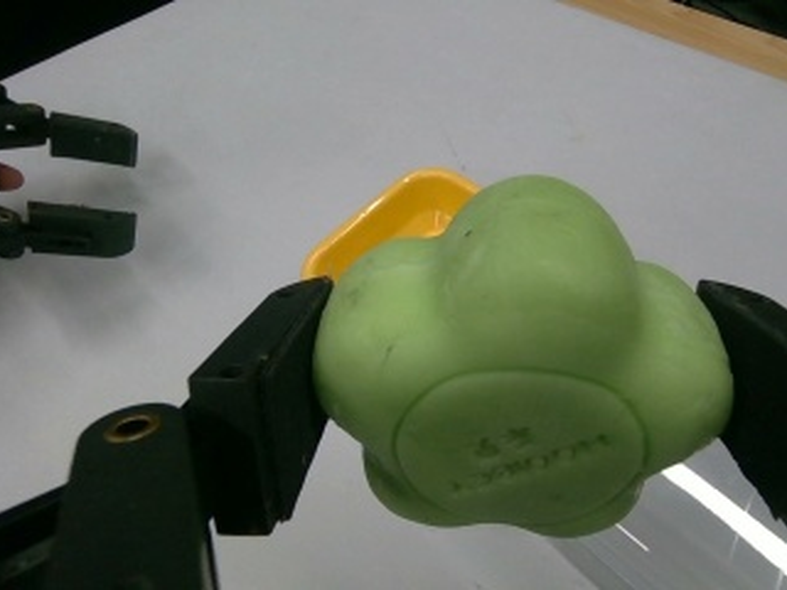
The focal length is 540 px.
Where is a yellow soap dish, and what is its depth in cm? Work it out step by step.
Location: (414, 207)
Edges: (305, 263), (468, 182)
Size in pixels = √((468 - 305)² + (263 - 182)²) = 182 px
True size ≈ 8.4 cm
Distance = focal length × true size / size in pixels = 540 × 8.4 / 182 = 24.9 cm
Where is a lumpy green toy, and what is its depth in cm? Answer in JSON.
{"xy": [522, 377], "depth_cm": 6.7}
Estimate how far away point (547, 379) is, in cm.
6.7
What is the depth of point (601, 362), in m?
0.068
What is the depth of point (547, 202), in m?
0.072
